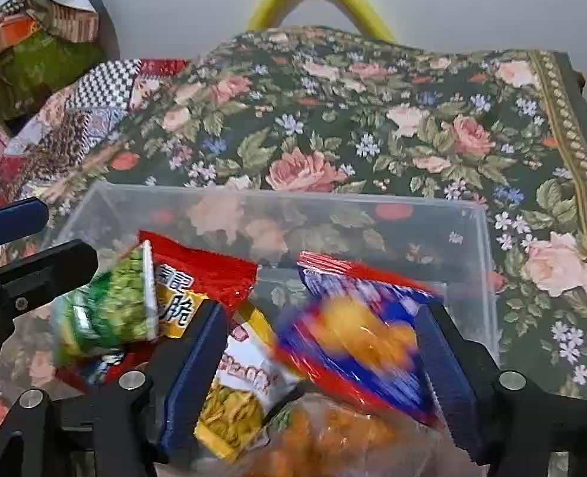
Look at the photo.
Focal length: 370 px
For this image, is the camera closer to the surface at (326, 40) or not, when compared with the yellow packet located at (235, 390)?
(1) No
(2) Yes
1
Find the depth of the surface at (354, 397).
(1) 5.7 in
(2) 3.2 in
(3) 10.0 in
1
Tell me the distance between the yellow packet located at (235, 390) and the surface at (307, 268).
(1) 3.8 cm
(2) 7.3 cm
2
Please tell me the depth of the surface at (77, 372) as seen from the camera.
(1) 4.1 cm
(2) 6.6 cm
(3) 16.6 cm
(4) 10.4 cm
3
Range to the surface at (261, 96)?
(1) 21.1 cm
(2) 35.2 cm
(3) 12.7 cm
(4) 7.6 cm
2
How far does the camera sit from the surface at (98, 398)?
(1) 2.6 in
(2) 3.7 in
1
